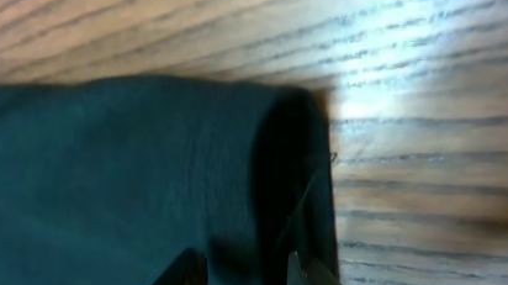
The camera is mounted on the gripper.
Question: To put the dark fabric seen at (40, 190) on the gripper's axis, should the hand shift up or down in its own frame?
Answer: down

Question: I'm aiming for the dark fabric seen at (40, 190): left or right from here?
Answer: left

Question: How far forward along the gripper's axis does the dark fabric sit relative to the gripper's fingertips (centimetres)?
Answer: roughly 8cm

